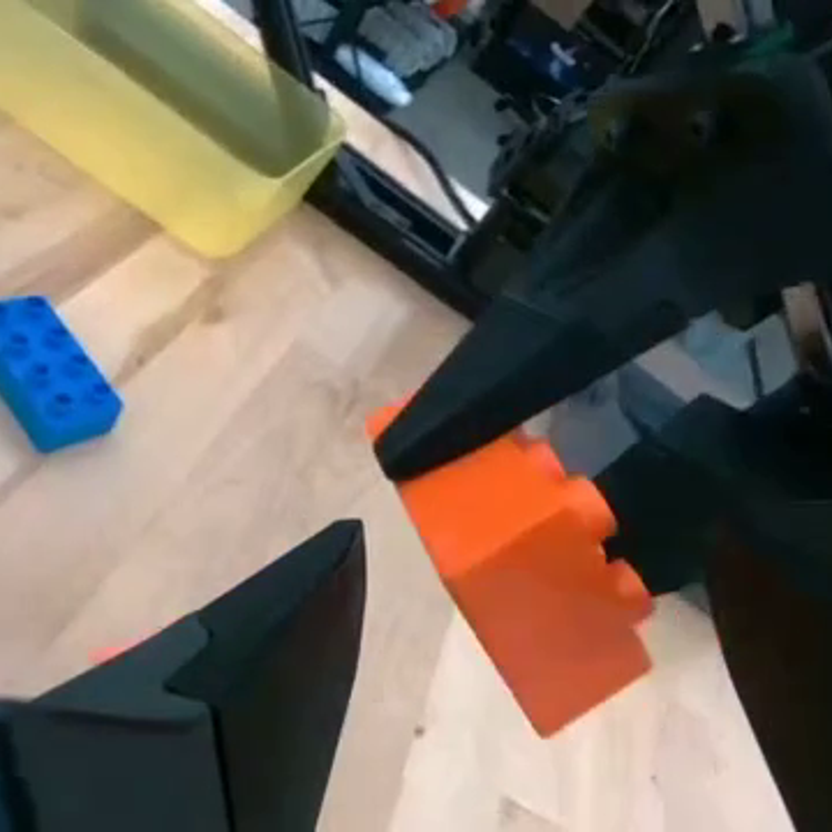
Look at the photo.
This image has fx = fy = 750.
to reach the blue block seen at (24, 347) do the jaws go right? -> No.
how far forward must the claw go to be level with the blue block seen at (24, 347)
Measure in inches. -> 7.4 inches.
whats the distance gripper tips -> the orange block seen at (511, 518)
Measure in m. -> 0.012 meters.
